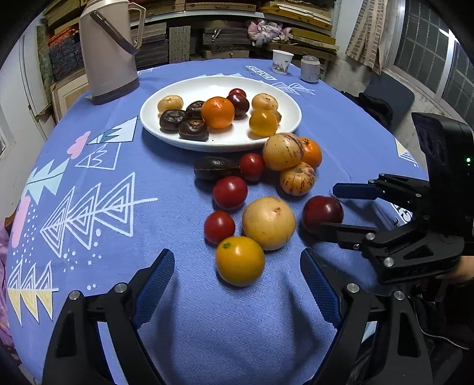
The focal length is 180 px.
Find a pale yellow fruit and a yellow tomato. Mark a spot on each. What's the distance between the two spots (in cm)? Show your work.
Pale yellow fruit: at (268, 222), depth: about 13.7 cm
Yellow tomato: at (240, 261), depth: about 11.7 cm
Difference across the image: about 3.2 cm
Depth difference = 13.7 - 11.7 = 2.0 cm
Distance = sqrt(difference across the image^2 + depth difference^2) = sqrt(3.2^2 + 2.0^2) = 3.8 cm
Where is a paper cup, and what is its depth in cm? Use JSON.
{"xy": [282, 61], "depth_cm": 45.9}
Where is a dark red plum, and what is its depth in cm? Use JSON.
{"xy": [322, 211], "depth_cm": 14.6}
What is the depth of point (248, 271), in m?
0.12
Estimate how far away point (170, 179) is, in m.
0.20
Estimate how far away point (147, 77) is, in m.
0.43
